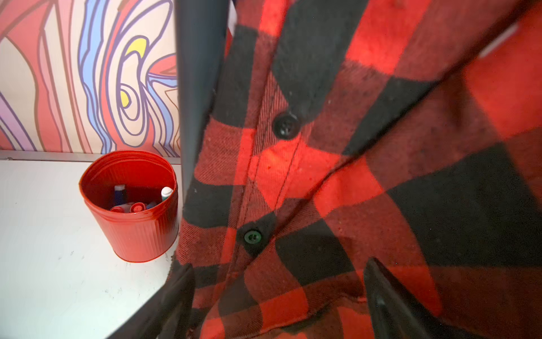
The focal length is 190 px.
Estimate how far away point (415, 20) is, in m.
0.065
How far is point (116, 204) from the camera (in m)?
0.307
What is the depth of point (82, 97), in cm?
35.9
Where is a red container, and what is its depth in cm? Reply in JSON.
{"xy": [142, 233], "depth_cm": 26.4}
